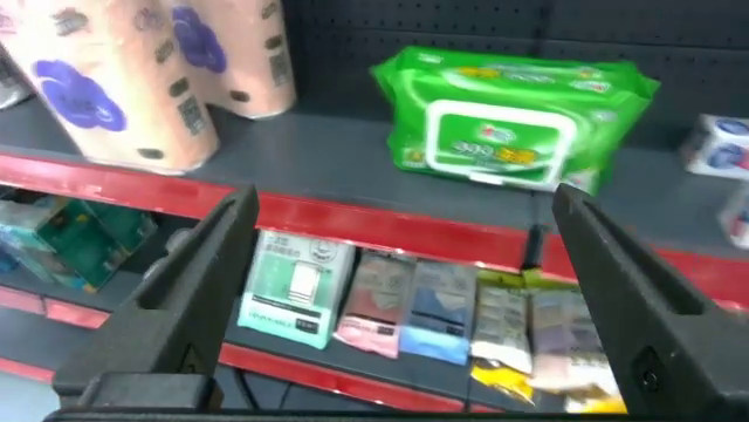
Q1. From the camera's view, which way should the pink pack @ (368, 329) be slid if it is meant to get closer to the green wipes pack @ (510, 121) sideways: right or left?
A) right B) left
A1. A)

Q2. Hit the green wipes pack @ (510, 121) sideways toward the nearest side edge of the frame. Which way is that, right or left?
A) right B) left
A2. A)

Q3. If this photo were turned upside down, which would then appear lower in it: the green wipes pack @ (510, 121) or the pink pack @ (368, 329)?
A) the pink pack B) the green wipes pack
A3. B)

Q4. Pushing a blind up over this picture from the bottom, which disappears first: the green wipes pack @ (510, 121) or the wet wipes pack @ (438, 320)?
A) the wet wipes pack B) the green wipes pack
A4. A)

